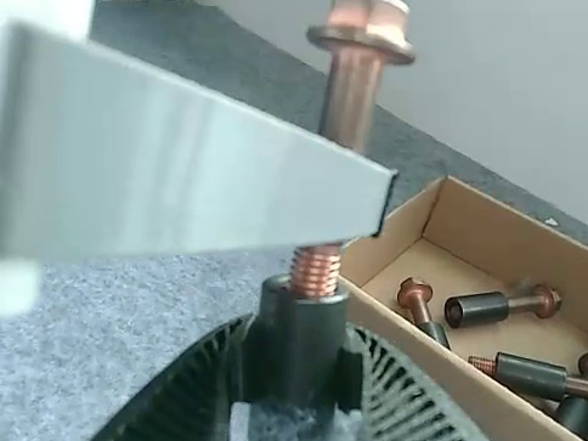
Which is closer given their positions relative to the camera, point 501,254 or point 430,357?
point 430,357

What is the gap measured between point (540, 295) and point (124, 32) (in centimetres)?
50.9

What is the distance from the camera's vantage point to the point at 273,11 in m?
0.66

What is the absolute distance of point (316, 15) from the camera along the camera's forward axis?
0.61 m

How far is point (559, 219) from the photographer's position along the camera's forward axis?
454 mm

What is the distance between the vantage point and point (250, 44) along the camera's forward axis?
0.66 m

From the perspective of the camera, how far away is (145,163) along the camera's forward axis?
61mm

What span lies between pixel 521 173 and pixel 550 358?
0.735 feet

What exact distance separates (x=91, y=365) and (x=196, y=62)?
1.328ft

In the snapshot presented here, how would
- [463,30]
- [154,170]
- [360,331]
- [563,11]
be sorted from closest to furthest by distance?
[154,170], [360,331], [563,11], [463,30]

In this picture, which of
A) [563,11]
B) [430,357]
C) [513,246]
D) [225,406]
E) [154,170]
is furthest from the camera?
[563,11]

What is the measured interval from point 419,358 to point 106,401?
135 millimetres

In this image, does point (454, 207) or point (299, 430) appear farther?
point (454, 207)

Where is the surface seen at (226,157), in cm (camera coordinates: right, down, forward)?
(-0.8, -0.8, 6.9)

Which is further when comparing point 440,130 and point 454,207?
point 440,130

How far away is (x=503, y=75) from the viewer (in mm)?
472

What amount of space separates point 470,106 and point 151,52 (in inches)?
12.96

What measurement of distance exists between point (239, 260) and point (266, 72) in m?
0.33

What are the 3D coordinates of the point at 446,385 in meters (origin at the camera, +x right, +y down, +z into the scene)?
(0.063, 0.068, 0.223)

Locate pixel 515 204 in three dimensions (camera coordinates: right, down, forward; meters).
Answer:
(0.190, -0.014, 0.460)

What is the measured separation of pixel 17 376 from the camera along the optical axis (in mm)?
244

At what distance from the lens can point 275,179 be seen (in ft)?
0.25

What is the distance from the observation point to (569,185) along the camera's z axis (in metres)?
0.46
